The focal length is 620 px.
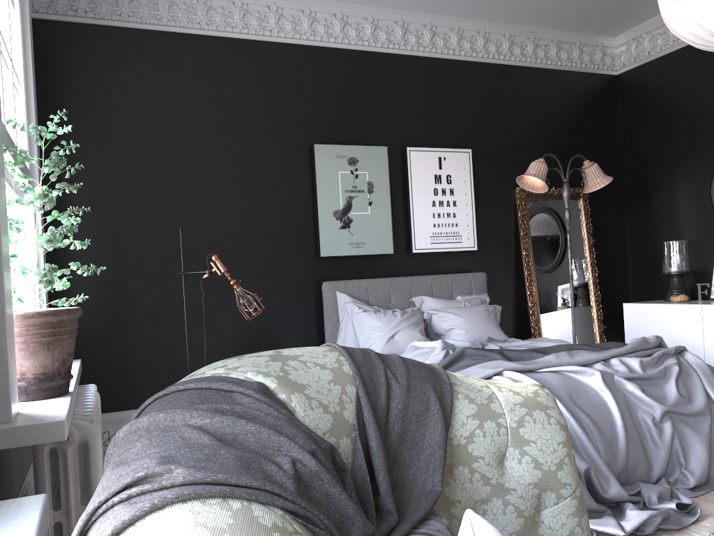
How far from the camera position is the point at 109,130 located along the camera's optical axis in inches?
202

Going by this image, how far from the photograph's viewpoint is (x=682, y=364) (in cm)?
397

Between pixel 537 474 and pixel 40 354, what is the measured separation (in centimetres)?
182

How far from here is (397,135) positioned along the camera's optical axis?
6.15 m

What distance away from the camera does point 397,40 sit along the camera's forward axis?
611cm

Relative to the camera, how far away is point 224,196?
5.47 m

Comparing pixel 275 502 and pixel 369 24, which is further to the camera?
pixel 369 24

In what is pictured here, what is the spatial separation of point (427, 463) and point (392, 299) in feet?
14.5

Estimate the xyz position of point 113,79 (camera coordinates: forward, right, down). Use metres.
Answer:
(5.14, -2.03, -1.67)

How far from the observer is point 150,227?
523 cm

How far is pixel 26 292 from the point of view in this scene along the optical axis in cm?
341

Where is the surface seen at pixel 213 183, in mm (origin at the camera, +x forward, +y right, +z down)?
(5443, -1261, -855)

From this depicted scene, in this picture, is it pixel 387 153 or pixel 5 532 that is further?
pixel 387 153

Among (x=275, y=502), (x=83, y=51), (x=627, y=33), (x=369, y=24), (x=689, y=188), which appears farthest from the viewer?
(x=627, y=33)

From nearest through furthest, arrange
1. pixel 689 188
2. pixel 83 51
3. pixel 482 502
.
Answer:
pixel 482 502, pixel 83 51, pixel 689 188

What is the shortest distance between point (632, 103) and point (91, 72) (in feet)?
18.8

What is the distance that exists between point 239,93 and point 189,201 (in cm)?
109

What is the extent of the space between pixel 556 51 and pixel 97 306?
544 cm

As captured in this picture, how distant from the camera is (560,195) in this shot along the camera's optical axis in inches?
271

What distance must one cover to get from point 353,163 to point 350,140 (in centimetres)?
24

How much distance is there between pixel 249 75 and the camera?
5.58 metres

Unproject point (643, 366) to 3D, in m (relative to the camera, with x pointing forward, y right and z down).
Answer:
(3.92, 1.82, 0.54)

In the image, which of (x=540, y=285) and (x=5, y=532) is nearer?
(x=5, y=532)
